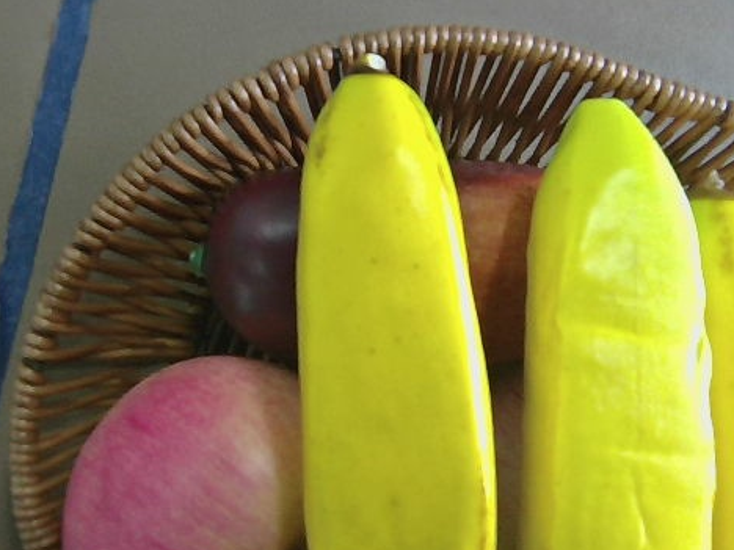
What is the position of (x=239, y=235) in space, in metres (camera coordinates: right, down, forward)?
(-0.031, -0.010, 0.177)

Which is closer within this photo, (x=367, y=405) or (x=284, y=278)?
(x=367, y=405)

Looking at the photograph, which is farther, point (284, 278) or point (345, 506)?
point (284, 278)

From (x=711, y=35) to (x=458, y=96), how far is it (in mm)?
102

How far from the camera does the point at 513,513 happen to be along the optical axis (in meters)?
0.150

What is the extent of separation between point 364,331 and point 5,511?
0.542ft

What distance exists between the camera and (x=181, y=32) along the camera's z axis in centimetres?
21.6

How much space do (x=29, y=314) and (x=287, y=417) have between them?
0.108m

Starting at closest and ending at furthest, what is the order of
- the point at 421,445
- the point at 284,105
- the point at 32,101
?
the point at 421,445
the point at 284,105
the point at 32,101

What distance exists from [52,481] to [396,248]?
121 millimetres

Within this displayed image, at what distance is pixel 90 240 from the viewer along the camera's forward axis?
7.11 inches

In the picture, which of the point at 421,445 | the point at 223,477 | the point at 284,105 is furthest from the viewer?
the point at 284,105

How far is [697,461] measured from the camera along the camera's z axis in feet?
0.456

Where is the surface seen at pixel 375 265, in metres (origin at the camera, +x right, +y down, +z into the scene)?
(0.002, -0.002, 0.137)

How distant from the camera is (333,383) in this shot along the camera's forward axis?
139mm

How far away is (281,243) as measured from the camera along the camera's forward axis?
17.4cm

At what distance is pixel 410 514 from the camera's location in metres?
0.132

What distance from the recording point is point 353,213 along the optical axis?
0.140m

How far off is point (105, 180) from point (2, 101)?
3.8 centimetres

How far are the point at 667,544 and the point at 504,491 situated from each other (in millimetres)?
31

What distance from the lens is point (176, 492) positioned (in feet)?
0.512

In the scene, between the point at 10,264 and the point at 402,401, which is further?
the point at 10,264

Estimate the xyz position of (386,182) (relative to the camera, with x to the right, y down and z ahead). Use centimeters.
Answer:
(0.4, -1.8, 14.0)
